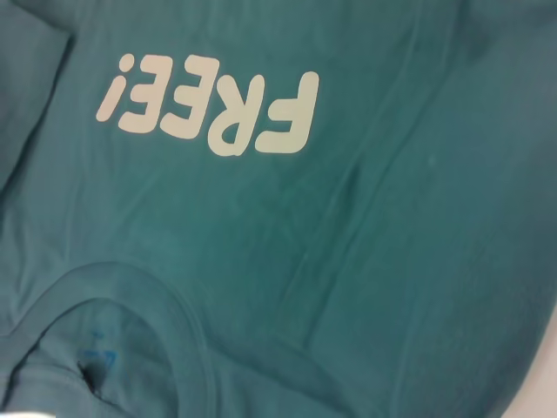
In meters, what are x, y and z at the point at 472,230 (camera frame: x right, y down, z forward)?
(0.082, 0.008, 0.230)

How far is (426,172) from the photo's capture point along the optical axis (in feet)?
0.81

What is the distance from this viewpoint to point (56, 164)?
38.7 cm

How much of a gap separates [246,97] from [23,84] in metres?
0.22

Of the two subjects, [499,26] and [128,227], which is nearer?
[499,26]

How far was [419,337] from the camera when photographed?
22.9cm

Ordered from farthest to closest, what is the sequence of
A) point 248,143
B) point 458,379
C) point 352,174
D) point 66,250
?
point 66,250 > point 248,143 > point 352,174 > point 458,379

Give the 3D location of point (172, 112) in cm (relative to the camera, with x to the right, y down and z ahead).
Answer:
(-7.1, -6.4, 34.1)

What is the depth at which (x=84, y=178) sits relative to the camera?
0.37m

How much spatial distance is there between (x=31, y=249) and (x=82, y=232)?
0.155ft

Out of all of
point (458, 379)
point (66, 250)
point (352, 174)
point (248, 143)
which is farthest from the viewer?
point (66, 250)

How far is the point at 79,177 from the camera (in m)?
0.37

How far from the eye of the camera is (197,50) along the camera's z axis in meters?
0.34

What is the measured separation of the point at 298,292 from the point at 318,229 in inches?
1.30

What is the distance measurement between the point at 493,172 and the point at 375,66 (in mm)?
85

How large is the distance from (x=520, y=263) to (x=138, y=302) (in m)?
0.21

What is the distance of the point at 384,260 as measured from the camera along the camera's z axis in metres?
0.24

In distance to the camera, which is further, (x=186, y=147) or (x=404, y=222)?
(x=186, y=147)

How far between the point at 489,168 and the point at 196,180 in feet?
0.54

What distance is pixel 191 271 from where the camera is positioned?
0.984 feet

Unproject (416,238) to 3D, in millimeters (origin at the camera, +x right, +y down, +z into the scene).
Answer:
(61, 12, 241)

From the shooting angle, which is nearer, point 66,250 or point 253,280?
point 253,280

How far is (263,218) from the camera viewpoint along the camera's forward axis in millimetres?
284
